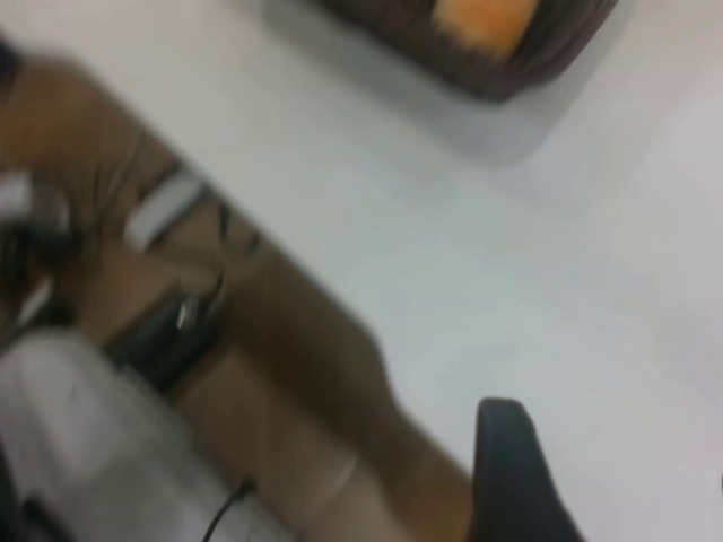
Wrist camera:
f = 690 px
**Question:** Please determine how far apart point (277, 349) and point (441, 141) are. Answer in feet. Number only.
**Answer:** 3.1

**Question:** how far away is point (380, 464) from the camera in this shot
Answer in feet. Number only.
**Answer:** 4.3

**Question:** Order point (506, 366) and point (95, 290) by distance to the camera: which is closest?
**Answer:** point (506, 366)

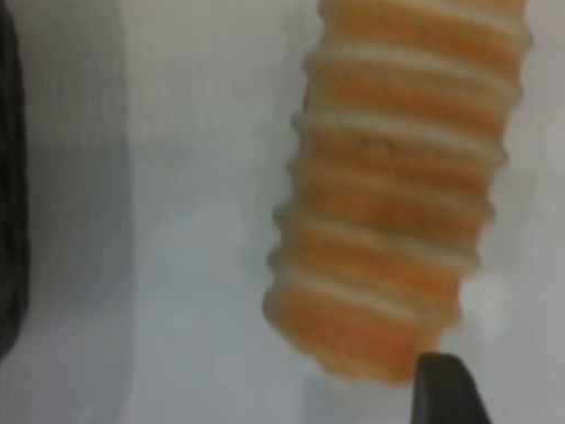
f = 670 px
**Question:** Please determine how far apart point (430, 202) and point (74, 402) are. Answer in feet. Number only.
**Answer:** 0.5

**Question:** how far away is point (476, 62) from the camera in this shot
Answer in feet. Number only.
**Answer:** 0.6

**Question:** Order point (430, 202) and point (88, 118) by distance to the camera: which is closest?
**Answer:** point (430, 202)

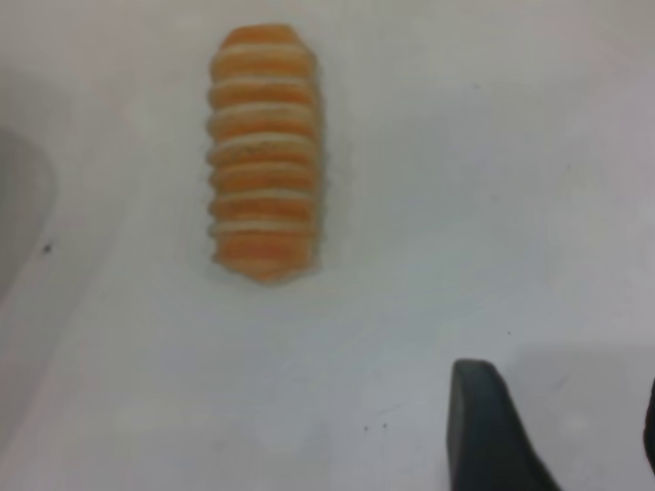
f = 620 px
**Question:** Please determine how far apart point (208, 81) and point (290, 64) are. Answer in feet. Number only.
**Answer:** 0.2

**Question:** how far away is point (290, 64) from the camera in this shot
Answer in feet. Number only.
**Answer:** 1.1

**Question:** Order point (208, 81) and point (255, 409) by distance to the camera: which is closest?
**Answer:** point (255, 409)

